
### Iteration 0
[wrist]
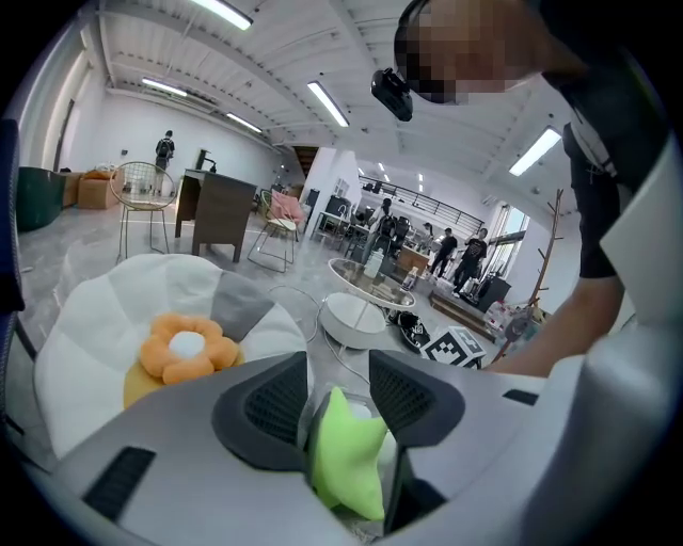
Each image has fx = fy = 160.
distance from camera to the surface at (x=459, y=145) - 1.98m.

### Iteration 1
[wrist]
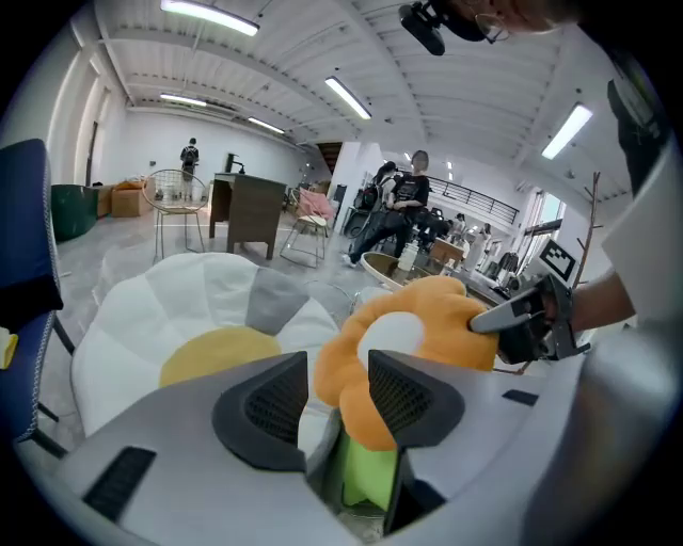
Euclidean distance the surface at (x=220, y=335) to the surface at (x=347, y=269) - 1.62m.
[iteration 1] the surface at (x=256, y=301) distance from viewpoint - 0.65m.
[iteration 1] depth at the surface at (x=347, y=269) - 1.98m.

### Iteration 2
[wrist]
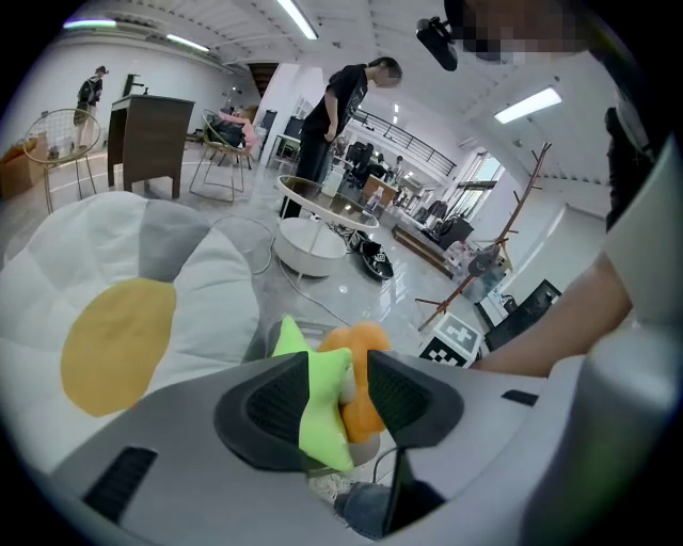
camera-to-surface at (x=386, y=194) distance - 2.74m.
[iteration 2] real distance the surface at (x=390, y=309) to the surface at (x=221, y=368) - 1.06m.
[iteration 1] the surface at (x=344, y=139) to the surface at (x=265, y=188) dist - 4.29m.
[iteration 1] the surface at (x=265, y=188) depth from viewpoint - 1.16m.
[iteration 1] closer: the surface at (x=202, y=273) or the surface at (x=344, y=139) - The surface at (x=202, y=273).
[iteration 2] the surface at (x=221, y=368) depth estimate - 0.28m.
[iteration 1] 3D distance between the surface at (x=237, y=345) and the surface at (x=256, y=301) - 0.21m.
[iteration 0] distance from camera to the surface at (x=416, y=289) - 3.24m.
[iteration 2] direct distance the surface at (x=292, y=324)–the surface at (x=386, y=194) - 3.04m.
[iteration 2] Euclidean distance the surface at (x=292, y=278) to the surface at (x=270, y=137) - 3.95m.
